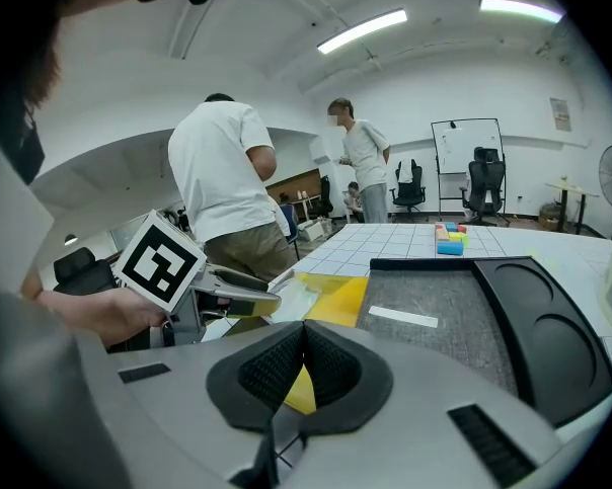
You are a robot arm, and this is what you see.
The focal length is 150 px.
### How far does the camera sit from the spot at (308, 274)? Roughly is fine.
29 cm

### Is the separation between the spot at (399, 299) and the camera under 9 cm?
no

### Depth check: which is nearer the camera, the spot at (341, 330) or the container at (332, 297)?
the spot at (341, 330)

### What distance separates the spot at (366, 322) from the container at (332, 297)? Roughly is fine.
13 cm

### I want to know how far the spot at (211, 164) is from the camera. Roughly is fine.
45 cm

